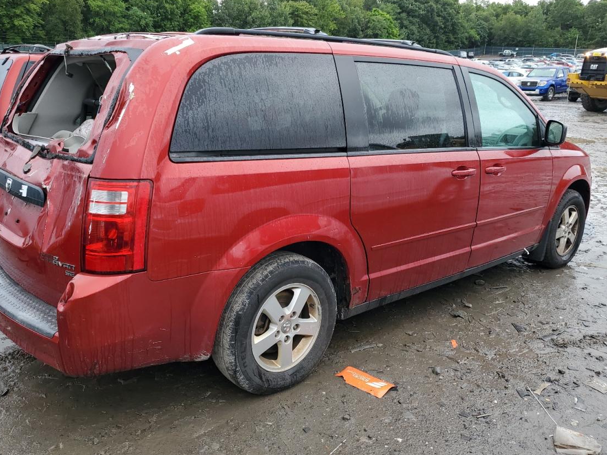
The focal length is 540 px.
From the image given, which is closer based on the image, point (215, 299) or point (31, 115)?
point (215, 299)

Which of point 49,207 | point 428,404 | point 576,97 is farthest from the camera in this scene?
point 576,97

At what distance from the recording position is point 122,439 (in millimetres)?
2596

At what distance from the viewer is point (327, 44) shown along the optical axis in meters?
3.03

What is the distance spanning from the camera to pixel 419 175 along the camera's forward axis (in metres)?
3.34

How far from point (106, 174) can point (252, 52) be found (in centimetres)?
99

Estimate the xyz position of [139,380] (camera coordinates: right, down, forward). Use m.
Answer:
(-0.94, 0.88, 3.11)

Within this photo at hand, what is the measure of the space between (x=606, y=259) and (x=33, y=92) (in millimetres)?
5304

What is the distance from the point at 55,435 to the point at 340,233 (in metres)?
1.75

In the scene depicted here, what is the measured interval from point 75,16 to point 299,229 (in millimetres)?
68546

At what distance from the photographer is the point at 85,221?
7.49ft

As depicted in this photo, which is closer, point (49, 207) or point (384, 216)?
point (49, 207)

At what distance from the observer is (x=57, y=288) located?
247cm

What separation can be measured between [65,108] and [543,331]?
11.9ft

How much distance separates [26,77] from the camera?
3357 millimetres

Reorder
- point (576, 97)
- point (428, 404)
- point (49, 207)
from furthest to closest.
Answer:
1. point (576, 97)
2. point (428, 404)
3. point (49, 207)

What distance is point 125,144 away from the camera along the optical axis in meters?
2.28

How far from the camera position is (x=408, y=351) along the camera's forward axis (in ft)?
11.5

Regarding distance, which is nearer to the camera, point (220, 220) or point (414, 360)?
point (220, 220)

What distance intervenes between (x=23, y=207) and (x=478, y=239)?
2991 mm

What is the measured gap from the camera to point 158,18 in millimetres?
68898

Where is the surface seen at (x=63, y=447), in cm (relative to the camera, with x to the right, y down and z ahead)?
(-113, 103, 253)

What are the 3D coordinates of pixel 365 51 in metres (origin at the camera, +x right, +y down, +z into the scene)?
(0.37, -1.07, 3.21)
